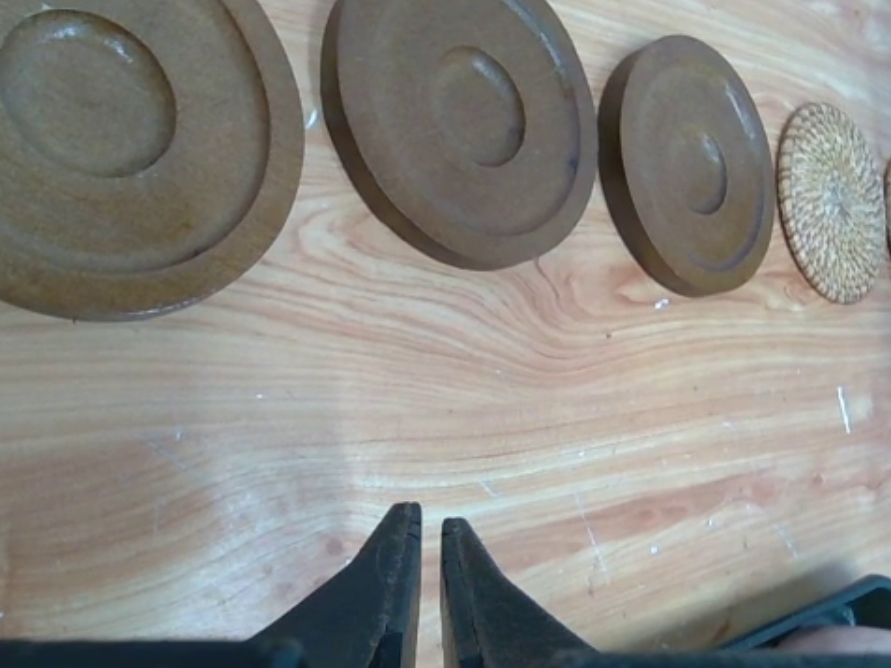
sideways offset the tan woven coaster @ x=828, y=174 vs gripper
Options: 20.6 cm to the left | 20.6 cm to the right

20.6 cm to the right

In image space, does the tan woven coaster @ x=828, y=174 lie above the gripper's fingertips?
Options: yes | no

yes

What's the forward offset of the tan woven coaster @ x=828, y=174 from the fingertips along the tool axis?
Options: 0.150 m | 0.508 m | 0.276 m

0.276 m

